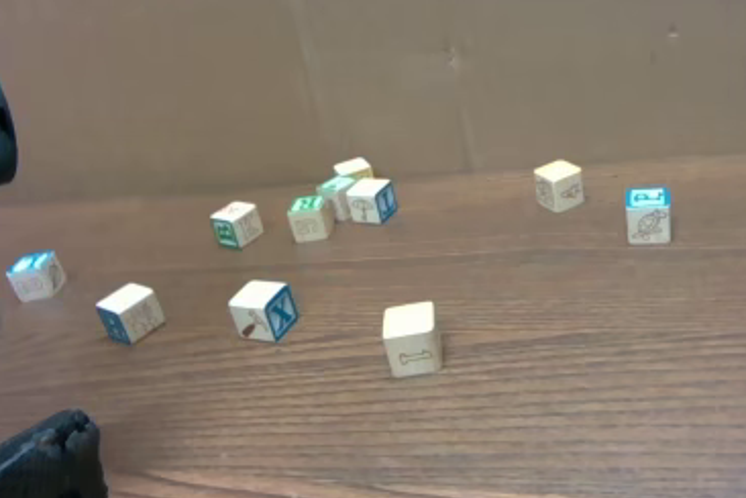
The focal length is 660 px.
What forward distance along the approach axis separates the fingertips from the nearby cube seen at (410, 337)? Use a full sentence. The gripper's remaining advance to be level with the nearby cube seen at (410, 337) is 249 mm.
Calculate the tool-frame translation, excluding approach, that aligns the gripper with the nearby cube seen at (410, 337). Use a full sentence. To center the nearby cube seen at (410, 337) on the tool axis, the gripper moves 24 mm to the left and 160 mm down.
